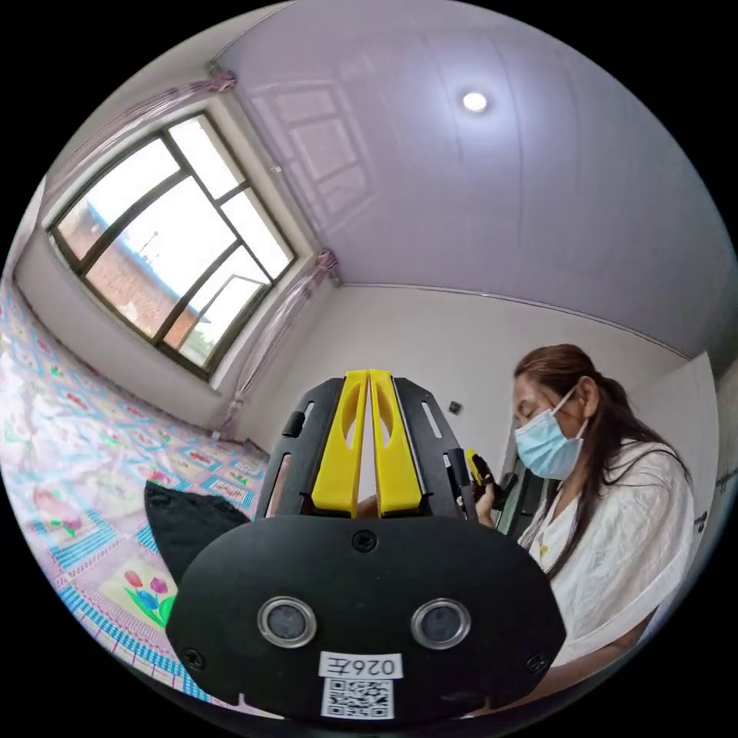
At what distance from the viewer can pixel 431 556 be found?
0.043 meters

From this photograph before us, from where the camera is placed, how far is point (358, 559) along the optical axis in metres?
0.043

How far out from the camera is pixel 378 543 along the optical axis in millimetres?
46

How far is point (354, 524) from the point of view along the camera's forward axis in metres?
0.050

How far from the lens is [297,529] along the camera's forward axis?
1.88 inches

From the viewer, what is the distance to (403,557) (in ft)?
0.141

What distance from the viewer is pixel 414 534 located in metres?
0.048

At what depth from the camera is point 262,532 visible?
0.046m

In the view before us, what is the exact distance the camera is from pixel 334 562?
4.2cm
